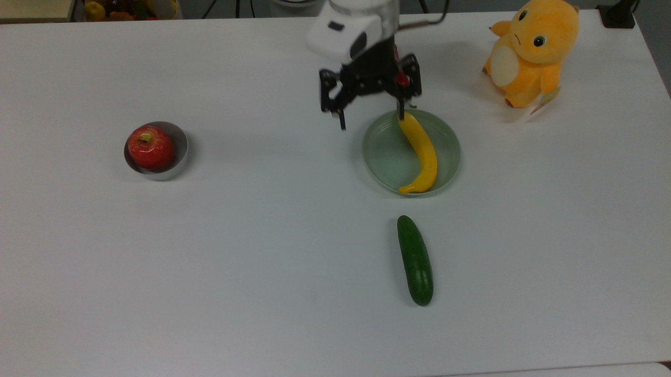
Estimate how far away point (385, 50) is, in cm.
60.5
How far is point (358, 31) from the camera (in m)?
0.546
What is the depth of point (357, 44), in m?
0.554
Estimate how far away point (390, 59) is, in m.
0.624
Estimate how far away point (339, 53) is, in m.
0.547
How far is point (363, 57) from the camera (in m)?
0.605
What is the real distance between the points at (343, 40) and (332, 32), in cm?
2.0
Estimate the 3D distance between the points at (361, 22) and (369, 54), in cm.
5.9
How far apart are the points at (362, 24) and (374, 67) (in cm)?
7.9
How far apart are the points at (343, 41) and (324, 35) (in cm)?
2.7
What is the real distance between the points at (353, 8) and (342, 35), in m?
0.033
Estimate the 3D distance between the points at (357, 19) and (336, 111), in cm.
17.2
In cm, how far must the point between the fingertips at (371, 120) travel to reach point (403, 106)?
5.6
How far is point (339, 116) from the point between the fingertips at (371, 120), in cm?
5.6
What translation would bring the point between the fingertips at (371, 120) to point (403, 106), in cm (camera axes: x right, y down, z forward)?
4.8, -1.9, -2.4
